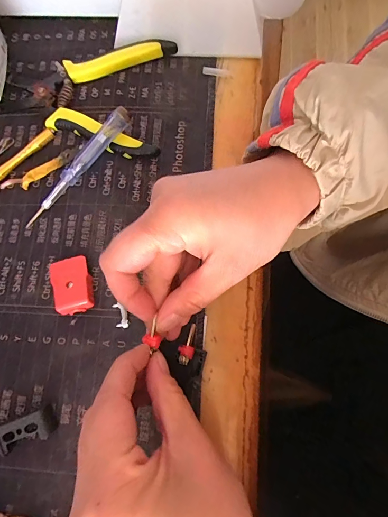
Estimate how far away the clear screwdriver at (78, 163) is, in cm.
26.4
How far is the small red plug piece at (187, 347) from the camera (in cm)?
22.7
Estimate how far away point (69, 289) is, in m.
0.240
